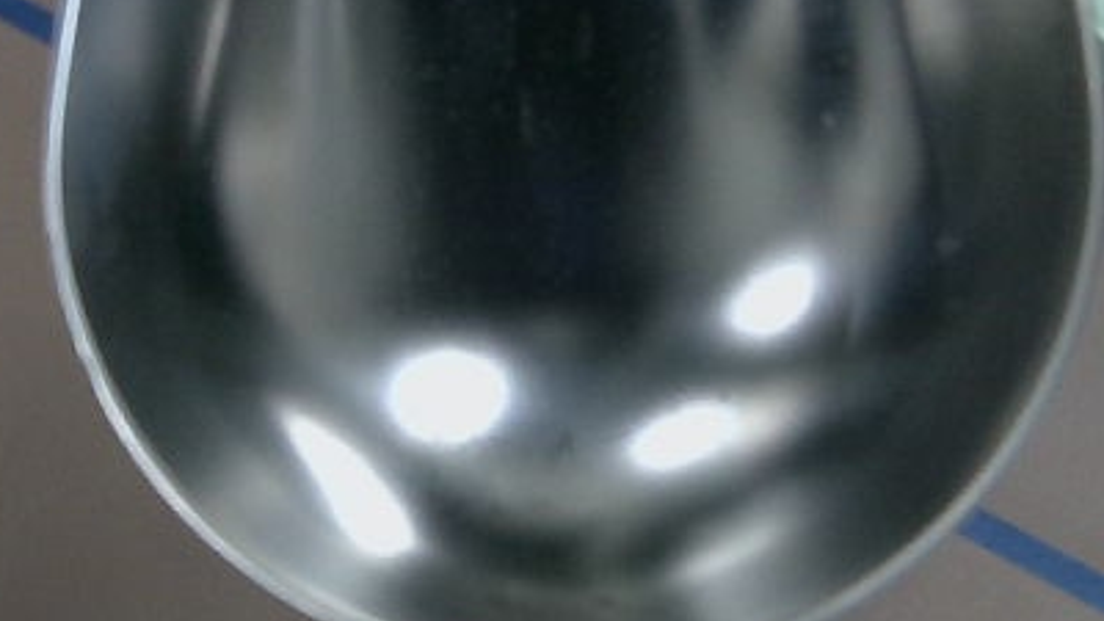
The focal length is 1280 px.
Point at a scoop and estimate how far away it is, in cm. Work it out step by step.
Pixel: (575, 164)
Endpoints: (75, 336), (1066, 336)
Span in pixels = 1066 - 75 = 991 px
True span ~ 11.0 cm
Depth = focal length * true span / span in pixels = 1280 * 11.0 / 991 = 14.2 cm
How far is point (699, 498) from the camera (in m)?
0.135
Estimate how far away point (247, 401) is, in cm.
14.0
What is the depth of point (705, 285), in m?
0.142
